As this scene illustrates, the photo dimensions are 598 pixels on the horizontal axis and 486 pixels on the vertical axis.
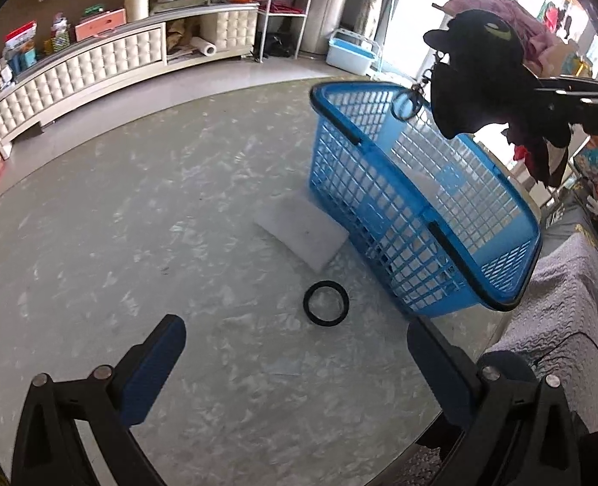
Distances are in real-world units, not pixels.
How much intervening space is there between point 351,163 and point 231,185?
154mm

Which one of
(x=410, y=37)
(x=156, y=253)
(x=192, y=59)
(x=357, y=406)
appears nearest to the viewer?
(x=357, y=406)

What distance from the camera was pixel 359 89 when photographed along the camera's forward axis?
25.9 centimetres

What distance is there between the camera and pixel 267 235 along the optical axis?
28.7 cm

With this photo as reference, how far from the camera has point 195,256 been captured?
256 millimetres

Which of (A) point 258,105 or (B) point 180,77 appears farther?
(B) point 180,77

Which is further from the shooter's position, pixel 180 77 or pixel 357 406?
pixel 180 77

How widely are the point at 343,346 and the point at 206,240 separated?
0.582 ft

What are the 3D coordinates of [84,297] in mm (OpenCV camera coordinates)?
(-223, 58, 201)

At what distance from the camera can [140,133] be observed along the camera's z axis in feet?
1.08

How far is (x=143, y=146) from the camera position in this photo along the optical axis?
1.039 feet

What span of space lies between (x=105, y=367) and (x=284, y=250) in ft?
0.74

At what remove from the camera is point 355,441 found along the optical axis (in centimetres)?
18.6

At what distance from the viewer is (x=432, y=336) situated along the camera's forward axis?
0.273 feet

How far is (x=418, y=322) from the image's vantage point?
3.70 inches

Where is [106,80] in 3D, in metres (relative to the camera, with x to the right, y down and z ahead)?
(-1.017, -0.862, 0.905)

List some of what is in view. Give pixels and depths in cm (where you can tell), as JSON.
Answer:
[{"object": "white cabinet", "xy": [76, 76]}, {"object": "basket", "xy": [376, 192], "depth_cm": 21.9}, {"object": "grey cloth", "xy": [560, 308]}, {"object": "black ring", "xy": [326, 297]}, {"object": "plush", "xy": [479, 76], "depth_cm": 11.8}]

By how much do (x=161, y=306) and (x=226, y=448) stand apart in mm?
146
